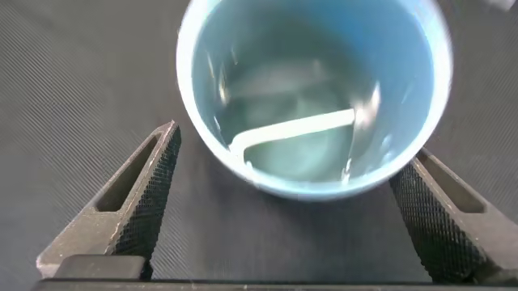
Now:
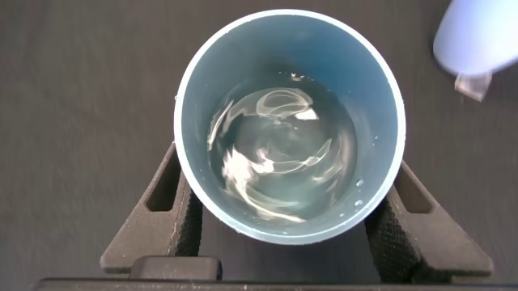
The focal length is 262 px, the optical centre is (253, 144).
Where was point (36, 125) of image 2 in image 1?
out of view
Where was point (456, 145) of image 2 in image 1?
[475, 55]
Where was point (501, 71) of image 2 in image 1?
out of view
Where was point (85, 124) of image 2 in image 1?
[35, 27]
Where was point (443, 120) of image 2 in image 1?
[463, 26]
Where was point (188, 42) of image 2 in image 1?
out of view
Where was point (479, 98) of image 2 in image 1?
out of view
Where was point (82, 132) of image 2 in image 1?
[33, 35]
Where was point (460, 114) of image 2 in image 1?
[484, 19]
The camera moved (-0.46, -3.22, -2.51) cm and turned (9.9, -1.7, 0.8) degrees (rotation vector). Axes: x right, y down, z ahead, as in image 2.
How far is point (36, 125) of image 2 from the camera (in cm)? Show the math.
In image 1: out of view, so can't triangulate
Estimated depth ~ 23.5 cm
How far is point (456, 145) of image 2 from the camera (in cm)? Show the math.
In image 1: (475, 55)
Lens distortion: small
Without the rotation = (475, 55) rotated by (-9.9, 1.7, -0.8) degrees = (478, 99)
Parallax in y = 99 - 145 = -46 px
Pixels from centre = 99 - 144 = -45 px
Depth = (focal length * move down - pixels from centre * move ahead) / parallax = (262 * (-3.22) - (-45) * (-2.51)) / (-46) = (-843.64 - 112.95) / (-46) = -956.59 / (-46) = 20.8 cm
